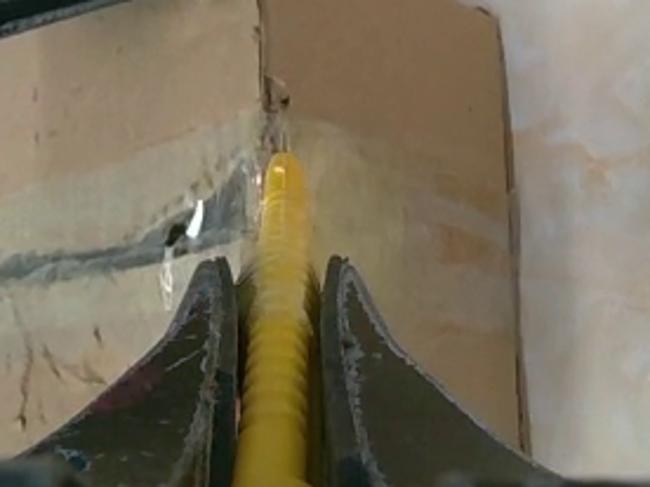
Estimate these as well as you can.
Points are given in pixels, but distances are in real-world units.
What's the length of the vector from the spot at pixel column 410, row 172 to the spot at pixel column 213, row 412?
Approximately 6.7 inches.
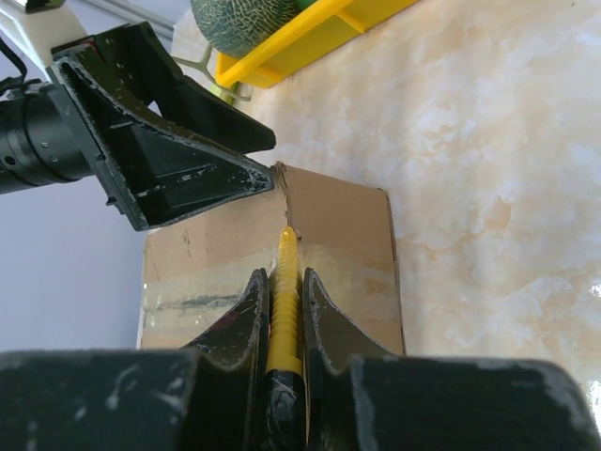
What's the length of the vector from the spot at pixel column 492, row 248 to the spot at pixel column 307, row 206?
Approximately 4.7 inches.
